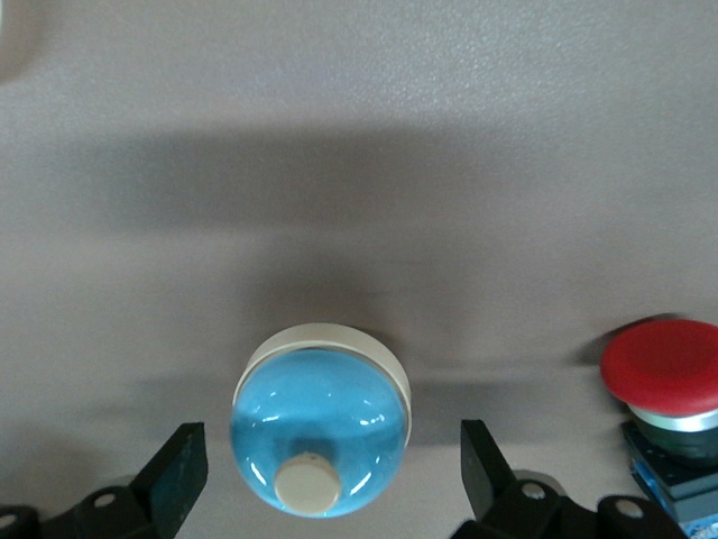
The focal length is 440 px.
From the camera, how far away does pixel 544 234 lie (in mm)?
139

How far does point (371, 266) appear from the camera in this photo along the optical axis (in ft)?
0.48

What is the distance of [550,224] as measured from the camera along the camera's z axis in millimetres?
138

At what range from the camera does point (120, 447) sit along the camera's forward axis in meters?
0.18

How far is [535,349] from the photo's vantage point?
0.15 metres

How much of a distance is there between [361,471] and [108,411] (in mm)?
109

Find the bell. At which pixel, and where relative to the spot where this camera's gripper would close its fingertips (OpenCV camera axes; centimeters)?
[320, 431], offset (-0.1, -1.3, -3.6)

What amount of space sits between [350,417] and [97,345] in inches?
4.03

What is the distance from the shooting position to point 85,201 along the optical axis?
0.14m

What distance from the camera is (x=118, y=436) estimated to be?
0.17 metres

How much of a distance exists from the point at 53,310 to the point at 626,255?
20.1 centimetres

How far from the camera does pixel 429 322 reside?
0.498 feet

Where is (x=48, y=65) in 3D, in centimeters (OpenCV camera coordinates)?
(-9.4, -6.2, 13.0)

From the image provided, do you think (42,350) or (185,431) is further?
(42,350)

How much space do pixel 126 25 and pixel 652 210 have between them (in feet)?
0.55

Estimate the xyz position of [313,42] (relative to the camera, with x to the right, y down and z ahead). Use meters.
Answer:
(-0.014, -0.066, 0.124)

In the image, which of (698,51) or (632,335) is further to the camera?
(632,335)

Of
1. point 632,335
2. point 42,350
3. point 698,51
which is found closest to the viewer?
point 698,51
